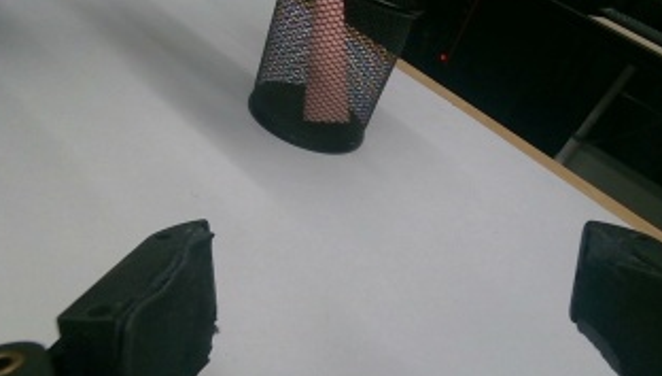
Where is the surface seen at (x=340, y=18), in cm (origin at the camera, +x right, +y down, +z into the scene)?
(0.6, -9.1, 25.4)

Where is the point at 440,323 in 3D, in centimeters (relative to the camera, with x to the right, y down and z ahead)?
(5.2, 6.4, 21.2)

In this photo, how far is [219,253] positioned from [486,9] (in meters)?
1.809

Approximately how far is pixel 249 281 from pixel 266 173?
8.3 cm

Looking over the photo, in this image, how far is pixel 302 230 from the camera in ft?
0.765

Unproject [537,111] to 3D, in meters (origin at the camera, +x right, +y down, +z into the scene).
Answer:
(0.738, -0.272, 1.624)

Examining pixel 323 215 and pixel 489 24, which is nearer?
pixel 323 215

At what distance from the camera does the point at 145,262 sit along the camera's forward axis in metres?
0.075

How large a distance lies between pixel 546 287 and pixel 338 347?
0.491 feet

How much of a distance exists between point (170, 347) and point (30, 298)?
0.380 feet

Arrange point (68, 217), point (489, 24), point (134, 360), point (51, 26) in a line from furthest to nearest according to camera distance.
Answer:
point (489, 24), point (51, 26), point (68, 217), point (134, 360)

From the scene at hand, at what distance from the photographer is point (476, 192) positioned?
1.091 feet

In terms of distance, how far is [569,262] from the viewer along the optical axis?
29.9cm

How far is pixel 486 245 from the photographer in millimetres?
279

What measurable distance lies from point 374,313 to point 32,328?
0.128 metres

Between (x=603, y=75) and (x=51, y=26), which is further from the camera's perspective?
(x=603, y=75)

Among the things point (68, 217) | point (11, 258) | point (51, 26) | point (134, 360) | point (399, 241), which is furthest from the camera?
point (51, 26)

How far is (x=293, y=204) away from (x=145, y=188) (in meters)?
0.073

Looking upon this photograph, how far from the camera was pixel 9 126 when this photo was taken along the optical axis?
221 millimetres

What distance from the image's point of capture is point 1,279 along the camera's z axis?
0.159 meters

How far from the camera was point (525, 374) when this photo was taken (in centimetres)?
20.3

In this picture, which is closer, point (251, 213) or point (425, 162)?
point (251, 213)

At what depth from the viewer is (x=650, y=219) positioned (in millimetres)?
1491
